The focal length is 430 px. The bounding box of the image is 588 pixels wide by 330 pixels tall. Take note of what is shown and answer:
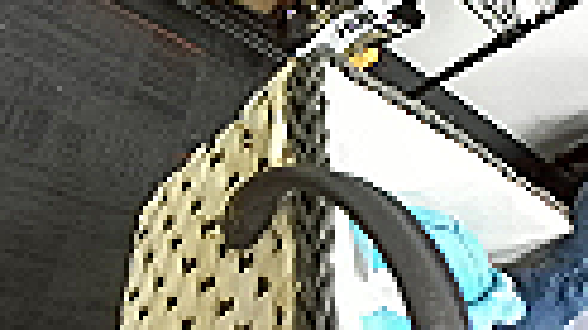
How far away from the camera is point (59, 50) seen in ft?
3.042

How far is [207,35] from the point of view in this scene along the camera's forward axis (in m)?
1.168

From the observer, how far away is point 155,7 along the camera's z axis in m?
1.101

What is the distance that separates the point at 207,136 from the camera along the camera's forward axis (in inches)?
42.06

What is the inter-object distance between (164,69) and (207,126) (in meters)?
0.163

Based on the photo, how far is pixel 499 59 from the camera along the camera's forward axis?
1.481 meters

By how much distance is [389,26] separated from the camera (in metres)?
0.950

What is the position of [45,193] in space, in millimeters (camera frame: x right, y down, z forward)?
(-451, 54, 817)

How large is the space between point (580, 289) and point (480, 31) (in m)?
1.215

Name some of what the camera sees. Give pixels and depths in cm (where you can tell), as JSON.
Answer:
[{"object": "cream basket", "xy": [207, 308]}, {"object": "dark carpet floor", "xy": [31, 141], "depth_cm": 83.7}]

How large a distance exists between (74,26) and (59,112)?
0.669 feet

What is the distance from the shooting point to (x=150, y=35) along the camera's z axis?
106.6 centimetres

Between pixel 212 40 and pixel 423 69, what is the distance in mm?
786

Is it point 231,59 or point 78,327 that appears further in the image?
point 231,59

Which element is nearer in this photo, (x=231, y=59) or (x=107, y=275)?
(x=107, y=275)

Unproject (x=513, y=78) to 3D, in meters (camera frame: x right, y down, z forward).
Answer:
(0.807, -0.317, 1.539)

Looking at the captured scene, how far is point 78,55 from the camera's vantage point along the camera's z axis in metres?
0.946

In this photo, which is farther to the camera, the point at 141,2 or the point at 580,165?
the point at 580,165
